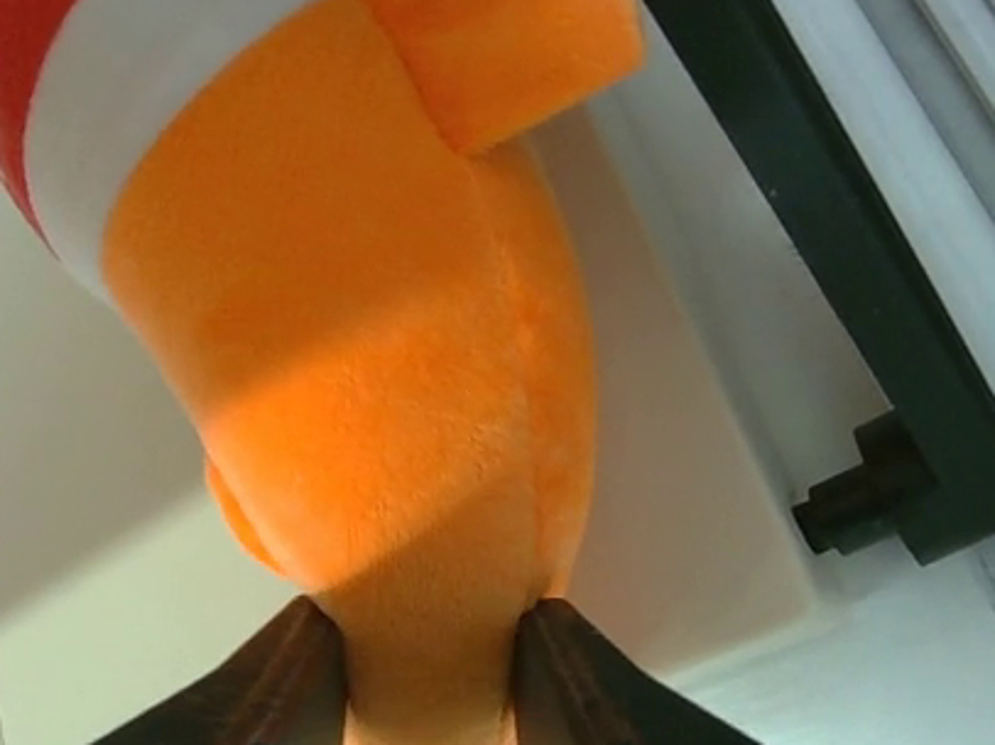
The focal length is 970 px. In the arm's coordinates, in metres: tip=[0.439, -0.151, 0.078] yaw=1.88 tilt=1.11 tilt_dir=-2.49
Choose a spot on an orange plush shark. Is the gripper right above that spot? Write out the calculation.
Orange plush shark: pixel (253, 109)
Where the gripper would land: (548, 603)
Gap right in the picture ≈ 0.010 m (measured in the arm's xy plane; from this camera angle, the point appears left of the landing spot)
Gap up in the picture ≈ 0.055 m
Picture right, in the arm's axes = (cos(yaw), sin(yaw)) = (cos(1.88), sin(1.88)) = (-0.304, 0.953)
Picture up, in the arm's axes = (-sin(yaw), cos(yaw)) = (-0.953, -0.304)
Move = gap right · picture right + gap up · picture up = 0.010 · (-0.304, 0.953) + 0.055 · (-0.953, -0.304) = (-0.055, -0.007) m
Goal = tip + move = (0.439, -0.151) + (-0.055, -0.007) = (0.384, -0.158) m
Length of the move = √((-0.055)² + (-0.007)²) = 0.055 m
Lined up (within 0.02 m)? 0.055 ≥ 0.02, so no
